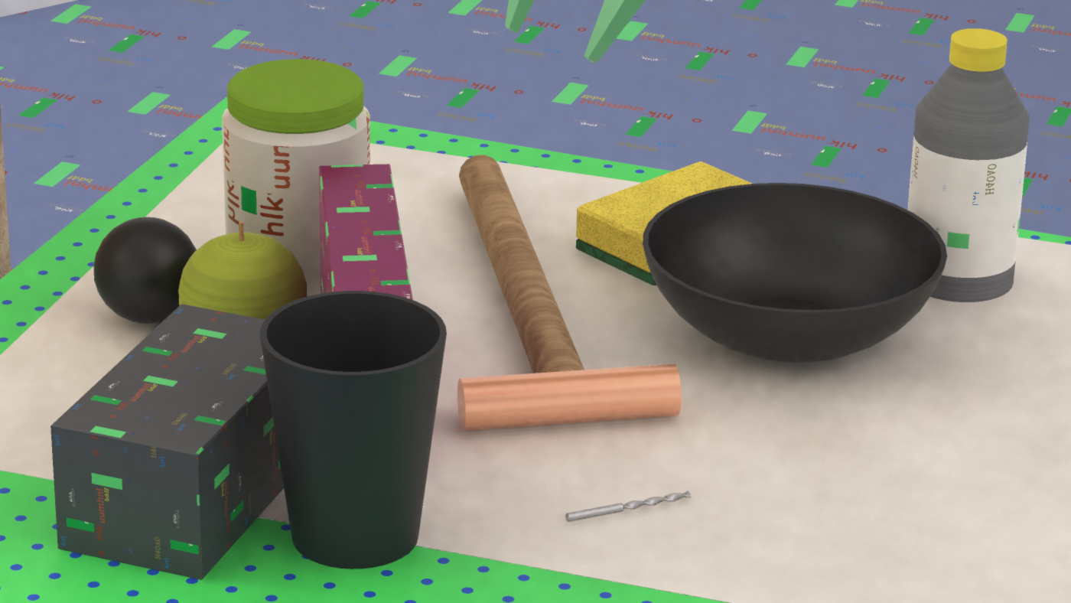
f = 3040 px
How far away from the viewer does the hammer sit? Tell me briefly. Approximately 1.57m.
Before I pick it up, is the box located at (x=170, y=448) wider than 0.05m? Yep
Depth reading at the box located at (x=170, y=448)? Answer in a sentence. The camera is 1.37m from the box located at (x=170, y=448).
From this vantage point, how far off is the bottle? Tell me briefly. Estimated at 1.64m.
